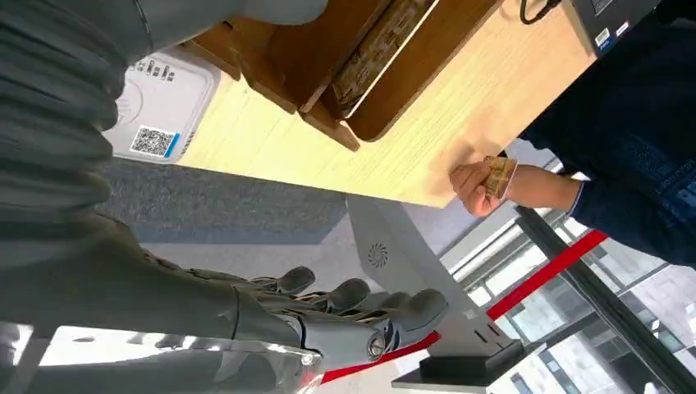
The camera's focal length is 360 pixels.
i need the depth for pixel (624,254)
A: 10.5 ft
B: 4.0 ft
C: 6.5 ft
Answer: A
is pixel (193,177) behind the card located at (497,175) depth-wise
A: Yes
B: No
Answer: A
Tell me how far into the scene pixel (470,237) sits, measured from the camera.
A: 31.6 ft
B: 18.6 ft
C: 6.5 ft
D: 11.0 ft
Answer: D
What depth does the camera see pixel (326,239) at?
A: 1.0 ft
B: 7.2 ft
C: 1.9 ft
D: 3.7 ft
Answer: B
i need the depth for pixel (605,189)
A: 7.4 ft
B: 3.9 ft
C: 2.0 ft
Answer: C
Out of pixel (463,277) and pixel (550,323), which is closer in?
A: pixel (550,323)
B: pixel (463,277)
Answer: A
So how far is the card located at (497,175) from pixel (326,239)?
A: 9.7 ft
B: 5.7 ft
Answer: B
